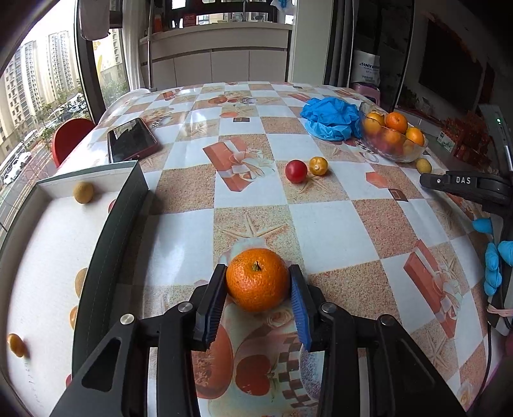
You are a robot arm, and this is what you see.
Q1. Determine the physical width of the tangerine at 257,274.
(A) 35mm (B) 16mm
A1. A

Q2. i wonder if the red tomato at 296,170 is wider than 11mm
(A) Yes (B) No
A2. A

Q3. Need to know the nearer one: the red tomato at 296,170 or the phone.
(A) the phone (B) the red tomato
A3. B

